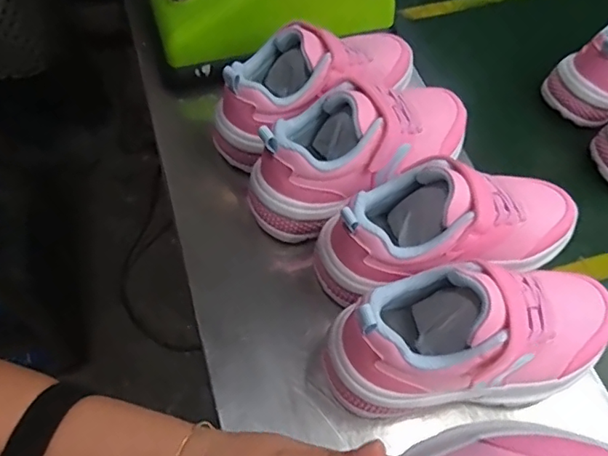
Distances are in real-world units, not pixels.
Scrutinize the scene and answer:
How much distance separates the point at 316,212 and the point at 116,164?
1.06m

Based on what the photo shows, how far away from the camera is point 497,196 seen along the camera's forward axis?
1.194ft

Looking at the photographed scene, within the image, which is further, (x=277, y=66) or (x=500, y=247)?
(x=277, y=66)

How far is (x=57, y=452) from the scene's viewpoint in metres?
0.27

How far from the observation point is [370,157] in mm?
383

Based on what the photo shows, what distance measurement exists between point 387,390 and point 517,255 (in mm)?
145

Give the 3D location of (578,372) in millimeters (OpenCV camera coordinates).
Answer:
(182, 96, 361)

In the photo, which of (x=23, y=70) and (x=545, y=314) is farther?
(x=23, y=70)

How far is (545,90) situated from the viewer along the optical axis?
55.2 cm

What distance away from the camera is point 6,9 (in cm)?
91.4

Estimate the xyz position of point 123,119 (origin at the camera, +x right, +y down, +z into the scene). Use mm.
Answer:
(-458, -275, 1324)

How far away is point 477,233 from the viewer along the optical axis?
347mm

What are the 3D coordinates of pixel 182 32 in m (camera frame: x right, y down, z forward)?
(-0.109, -0.176, 0.472)

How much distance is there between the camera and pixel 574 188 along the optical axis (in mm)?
539

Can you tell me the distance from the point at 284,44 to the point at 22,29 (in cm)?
77.6

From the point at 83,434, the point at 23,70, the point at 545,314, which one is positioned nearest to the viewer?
the point at 83,434

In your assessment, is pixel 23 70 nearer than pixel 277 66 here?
No

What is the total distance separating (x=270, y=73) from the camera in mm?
449

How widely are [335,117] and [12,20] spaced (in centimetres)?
82.3

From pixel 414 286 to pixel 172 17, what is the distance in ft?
1.09

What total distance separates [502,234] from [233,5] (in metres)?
0.29

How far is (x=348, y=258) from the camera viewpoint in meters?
0.36

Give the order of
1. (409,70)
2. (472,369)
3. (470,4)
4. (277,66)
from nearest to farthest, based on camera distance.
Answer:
1. (472,369)
2. (277,66)
3. (409,70)
4. (470,4)
